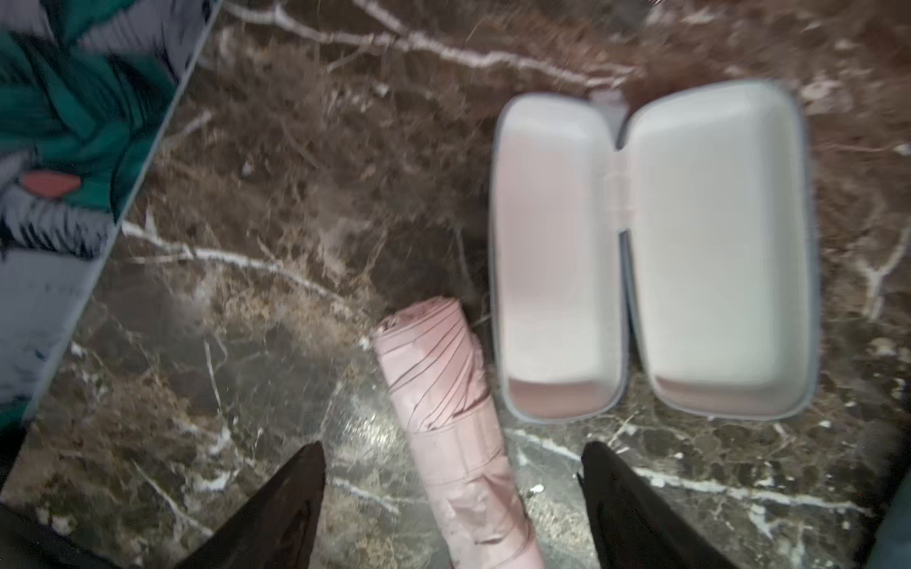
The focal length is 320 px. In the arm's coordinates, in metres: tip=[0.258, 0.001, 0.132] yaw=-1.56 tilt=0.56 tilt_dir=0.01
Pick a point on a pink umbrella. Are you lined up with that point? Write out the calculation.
Pink umbrella: pixel (443, 408)
Going straight down, the gripper lands at: (448, 392)
Gap right in the picture ~ -0.002 m
Gap up in the picture ~ -0.007 m
Picture right, in the arm's axes = (cos(yaw), sin(yaw)) = (cos(-1.56), sin(-1.56)) = (0.011, -1.000)
Picture up, in the arm's axes = (-sin(yaw), cos(yaw)) = (1.000, 0.011)
Move = gap right * picture right + gap up * picture up = -0.002 * (0.011, -1.000) + (-0.007) * (1.000, 0.011) = (-0.007, 0.002) m
New position = tip + move = (0.258, 0.001) + (-0.007, 0.002) = (0.251, 0.003) m
Distance to move = sqrt((-0.007)**2 + 0.002**2) = 0.007 m
Lined up (within 0.02 m)? 0.007 < 0.02, so yes
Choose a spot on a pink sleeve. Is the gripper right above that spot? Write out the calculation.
Pink sleeve: pixel (460, 436)
Going straight down, the gripper lands at: (448, 392)
Gap right in the picture ~ 0.007 m
Gap up in the picture ~ -0.021 m
Picture right, in the arm's axes = (cos(yaw), sin(yaw)) = (cos(-1.56), sin(-1.56)) = (0.011, -1.000)
Picture up, in the arm's axes = (-sin(yaw), cos(yaw)) = (1.000, 0.011)
Move = gap right * picture right + gap up * picture up = 0.007 * (0.011, -1.000) + (-0.021) * (1.000, 0.011) = (-0.021, -0.007) m
New position = tip + move = (0.258, 0.001) + (-0.021, -0.007) = (0.237, -0.006) m
Distance to move = sqrt((-0.021)**2 + (-0.007)**2) = 0.022 m
Lined up (within 0.02 m)? 0.022 >= 0.02, so no
